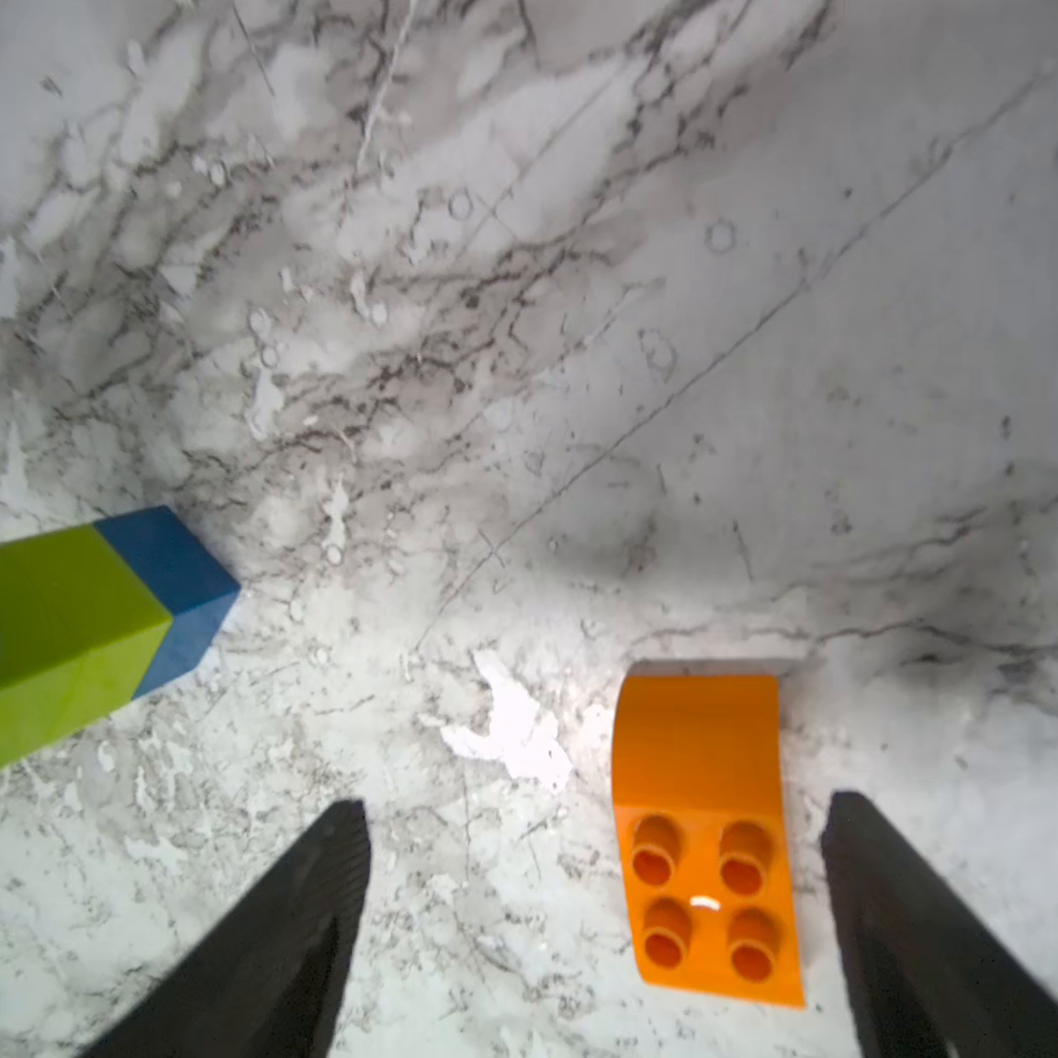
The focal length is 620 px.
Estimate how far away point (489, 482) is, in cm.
14.0
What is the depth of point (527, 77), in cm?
12.2
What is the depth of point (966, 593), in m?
0.114
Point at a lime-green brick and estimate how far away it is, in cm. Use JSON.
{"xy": [79, 624], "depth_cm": 13.4}
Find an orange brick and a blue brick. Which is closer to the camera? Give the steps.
Orange brick: at (698, 726), depth ≈ 12.1 cm
Blue brick: at (152, 543), depth ≈ 15.9 cm
Compare the depths: 12.1 < 15.9
Closer to the camera: orange brick
